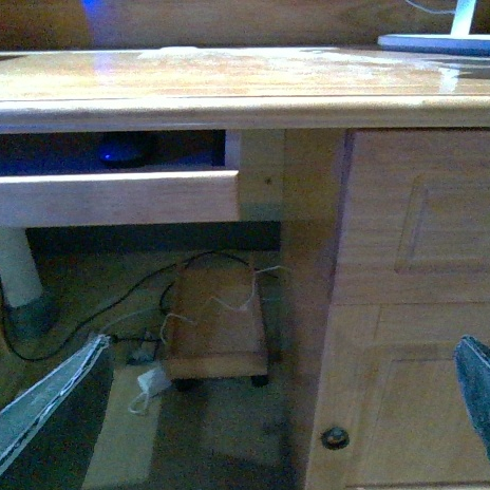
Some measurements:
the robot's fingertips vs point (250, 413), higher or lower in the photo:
Higher
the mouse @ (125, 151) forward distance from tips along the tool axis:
11 inches
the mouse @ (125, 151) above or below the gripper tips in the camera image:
Above
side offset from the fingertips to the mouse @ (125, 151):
Left by 4 inches
